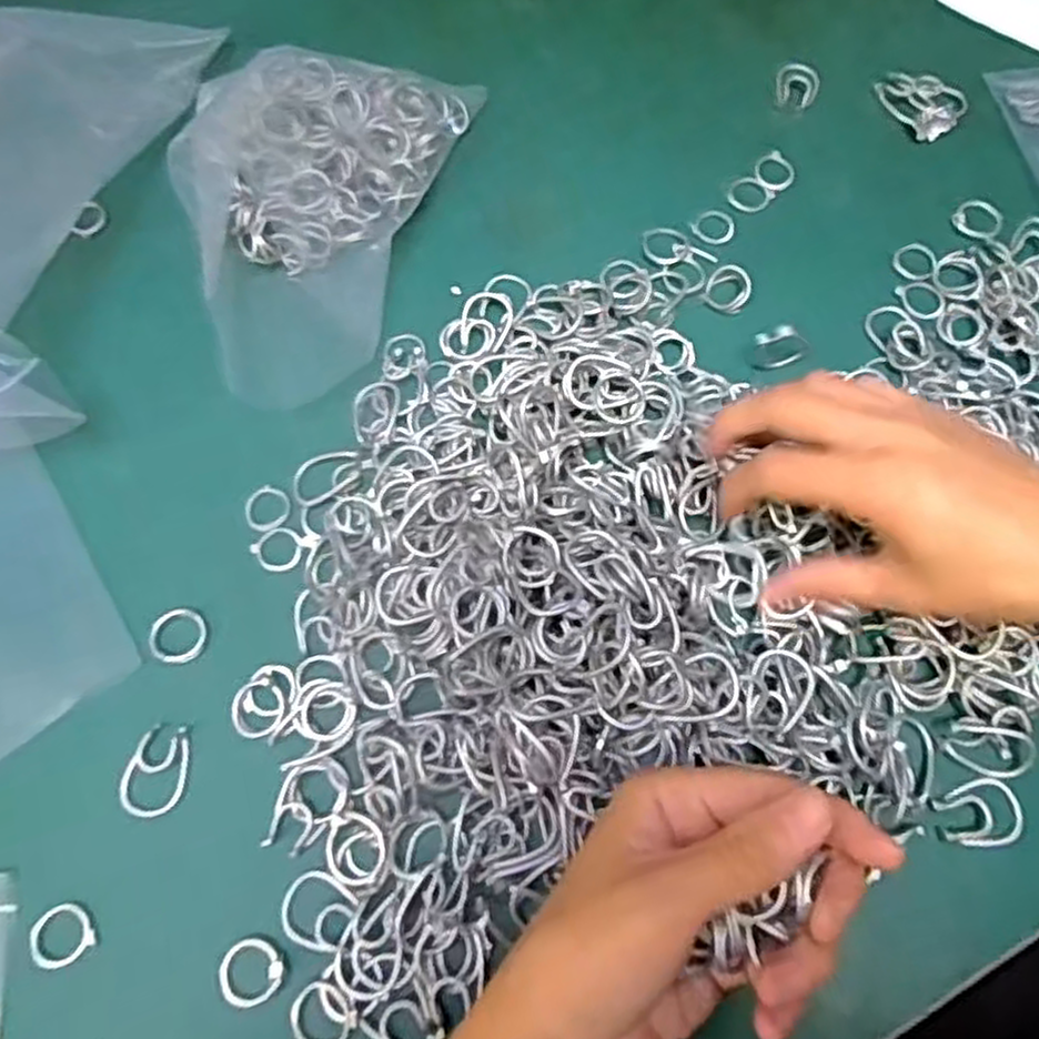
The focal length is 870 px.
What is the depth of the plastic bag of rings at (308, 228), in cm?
39.7
